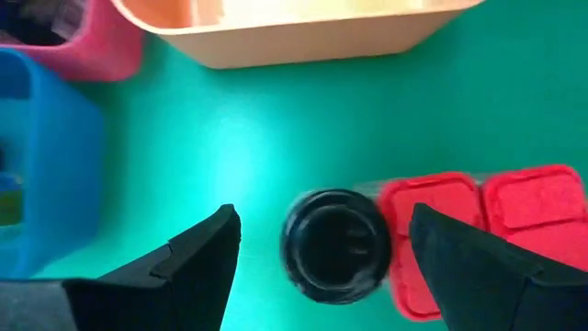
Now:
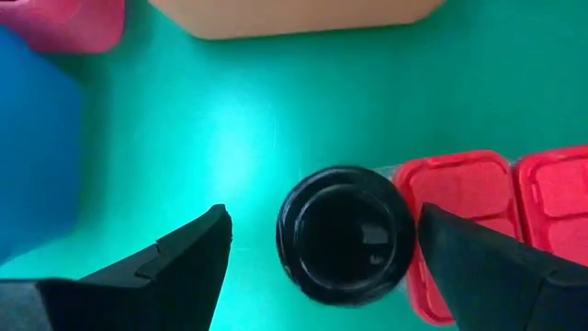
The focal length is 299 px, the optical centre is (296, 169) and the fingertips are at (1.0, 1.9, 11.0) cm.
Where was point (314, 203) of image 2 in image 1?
[311, 219]
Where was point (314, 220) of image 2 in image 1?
[312, 232]
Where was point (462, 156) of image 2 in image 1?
[436, 177]
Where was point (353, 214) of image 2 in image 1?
[343, 229]
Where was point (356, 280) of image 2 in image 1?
[345, 282]
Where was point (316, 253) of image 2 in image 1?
[313, 259]
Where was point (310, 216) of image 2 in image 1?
[310, 229]
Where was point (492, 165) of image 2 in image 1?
[461, 185]
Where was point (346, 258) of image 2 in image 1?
[337, 264]
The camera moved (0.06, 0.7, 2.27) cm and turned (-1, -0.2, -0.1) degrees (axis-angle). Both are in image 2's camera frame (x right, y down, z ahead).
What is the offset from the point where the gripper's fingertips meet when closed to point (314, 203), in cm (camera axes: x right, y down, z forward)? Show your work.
In image 1: (311, 219)
Lens distortion: small
With the camera's turn undone = (311, 219) rotated by (1, 0.2, 0.1) degrees = (312, 214)
Parallax in y = 214 - 203 = 11 px
Pixels from centre = 214 - 169 = 45 px
Depth = (focal length × move down - pixels from centre × move ahead) / parallax = (299 × 0.7 - 45 × 2.27) / 11 = (209.3 - 102.15) / 11 = 107.15 / 11 = 9.7 cm
Right of the camera = (x - centre x) × depth / focal length = (314 - 296) × 9.7 / 299 = 0.6 cm
Down from the camera = (y - centre y) × depth / focal length = (203 - 169) × 9.7 / 299 = 1.1 cm
Offset = (right, down, depth) - fingertips = (0.6, 1.1, 9.7) - (1.0, 1.9, 11.0) = (-0.4, -0.8, -1.3) cm
Would closing now pinch that exact spot? maybe
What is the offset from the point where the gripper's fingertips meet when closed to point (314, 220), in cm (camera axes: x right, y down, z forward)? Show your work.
In image 1: (312, 232)
Lens distortion: small
With the camera's turn undone = (312, 232) rotated by (1, 0.2, 0.1) degrees = (313, 227)
Parallax in y = 227 - 220 = 7 px, too small to triangulate
Estimated depth ≈ 9.4 cm
Right of the camera = (x - centre x) × depth / focal length = (314 - 296) × 9.4 / 299 = 0.6 cm
Down from the camera = (y - centre y) × depth / focal length = (220 - 169) × 9.4 / 299 = 1.6 cm
Offset = (right, down, depth) - fingertips = (0.6, 1.6, 9.4) - (1.0, 1.9, 11.0) = (-0.4, -0.3, -1.6) cm
Would closing now pinch that exact spot? yes
